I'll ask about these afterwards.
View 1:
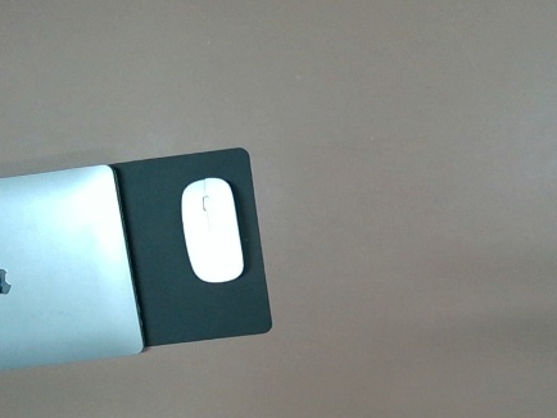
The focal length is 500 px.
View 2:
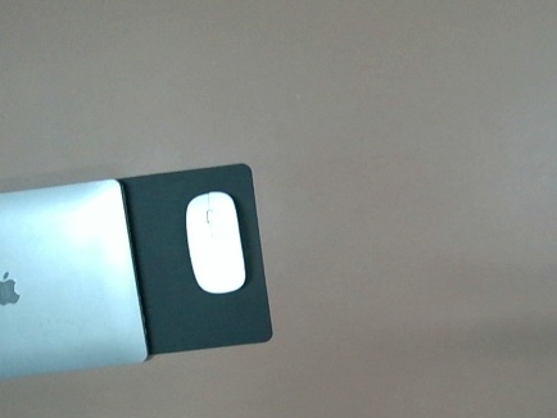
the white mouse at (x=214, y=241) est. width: 5.9 centimetres
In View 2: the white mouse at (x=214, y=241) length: 11.3 centimetres
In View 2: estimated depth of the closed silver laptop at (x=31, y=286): 56.5 centimetres
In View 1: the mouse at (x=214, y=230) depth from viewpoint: 54.1 centimetres
